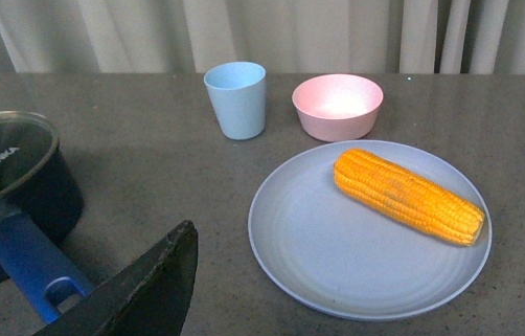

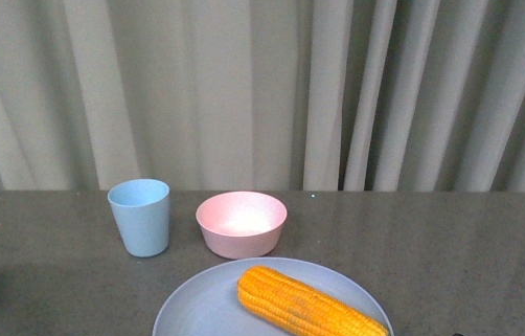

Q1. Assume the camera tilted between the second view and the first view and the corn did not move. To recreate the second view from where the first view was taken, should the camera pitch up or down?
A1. Up.

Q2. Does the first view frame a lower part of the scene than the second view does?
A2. Yes.

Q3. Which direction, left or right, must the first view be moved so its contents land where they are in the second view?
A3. Left.

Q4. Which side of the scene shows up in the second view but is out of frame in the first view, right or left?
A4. Right.

